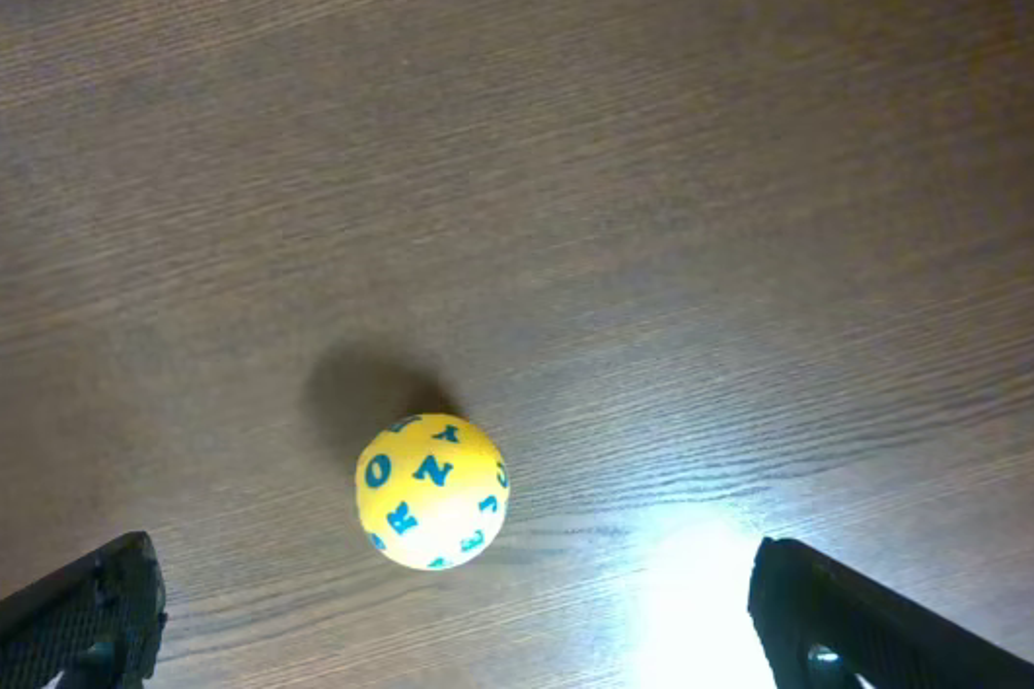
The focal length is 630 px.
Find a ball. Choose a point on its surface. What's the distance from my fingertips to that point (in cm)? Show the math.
Where the fingertips would meet: at (462, 568), depth: about 9.5 cm
Ball: at (433, 475), depth: about 24.6 cm
Forward = object depth - fingertip depth = 24.6 - 9.5 = 15.1 cm
Right of the fingertips: about -1.2 cm
Down from the fingertips: about 1.9 cm
Straight-line distance = sqrt(forward^2 + right^2 + down^2) = sqrt(15.1^2 + (-1.2)^2 + 1.9^2) = 15.3 cm
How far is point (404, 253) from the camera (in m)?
0.295
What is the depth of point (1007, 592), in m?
0.342
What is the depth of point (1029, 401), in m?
0.329
